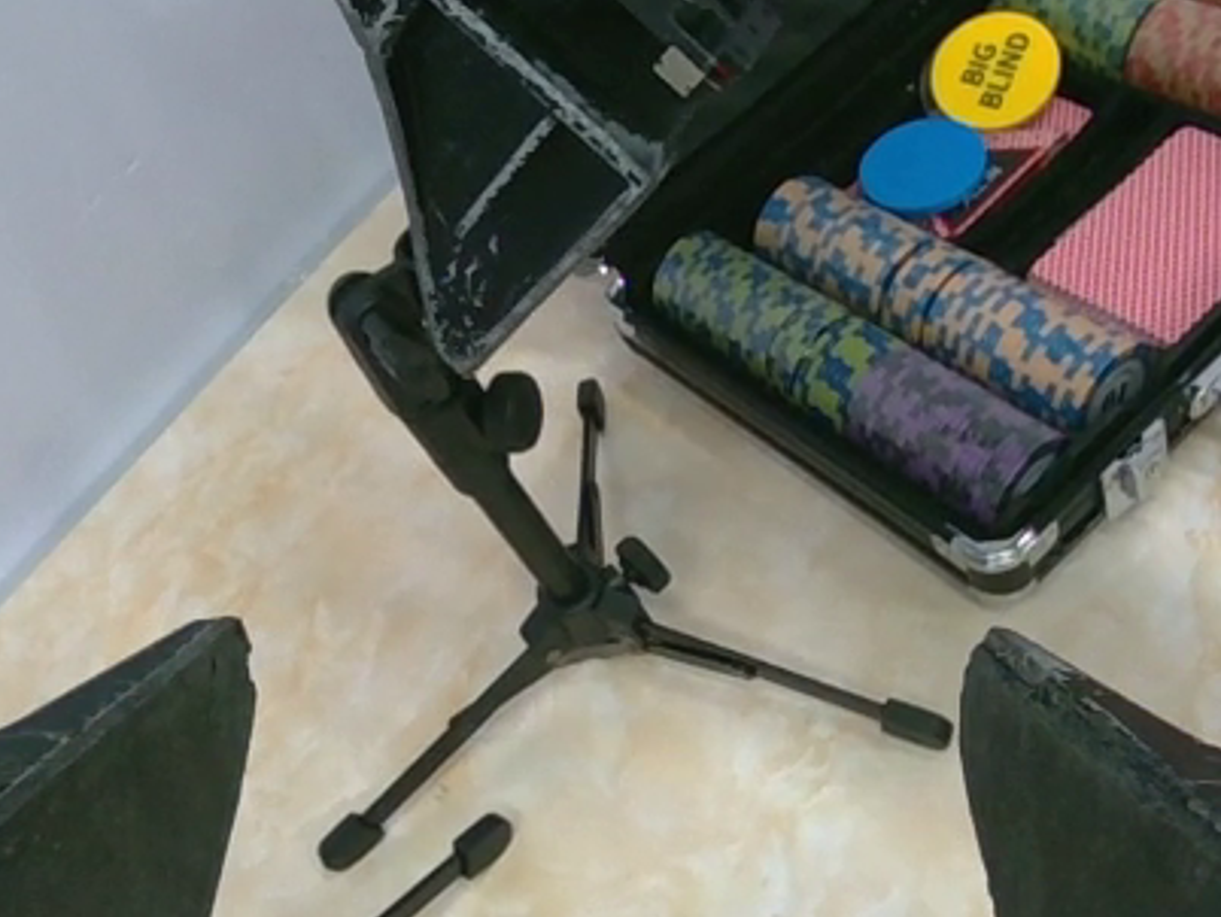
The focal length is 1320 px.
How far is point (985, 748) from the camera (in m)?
0.138
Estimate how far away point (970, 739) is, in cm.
14.4
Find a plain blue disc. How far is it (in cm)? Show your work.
Pixel: (924, 165)
Opposite edges: (862, 175), (988, 157)
Apparent span = sqrt((988 - 862)^2 + (175 - 157)^2) = 127 px
Actual span ≈ 4.9 cm
Distance from the camera = focal length * actual span / apparent span = 1320 * 4.9 / 127 = 50.9 cm
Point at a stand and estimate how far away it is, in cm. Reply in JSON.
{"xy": [478, 423], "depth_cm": 36.0}
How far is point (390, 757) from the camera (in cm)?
48.0
